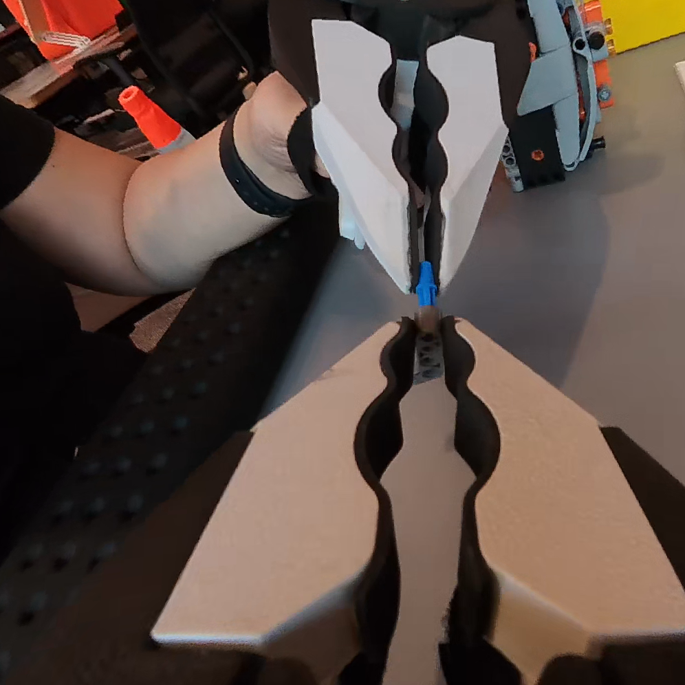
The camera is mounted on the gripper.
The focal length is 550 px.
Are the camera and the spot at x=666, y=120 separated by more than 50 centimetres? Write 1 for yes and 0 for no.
0
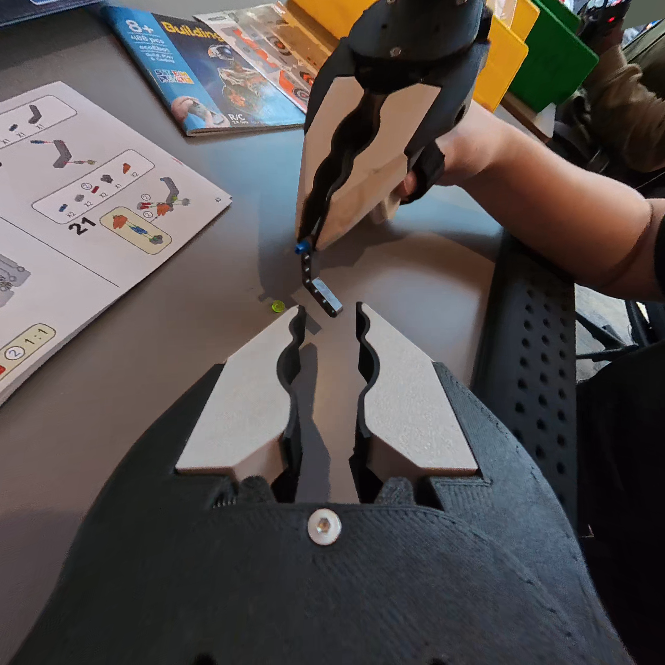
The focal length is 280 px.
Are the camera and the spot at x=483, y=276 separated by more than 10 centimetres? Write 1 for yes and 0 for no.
1
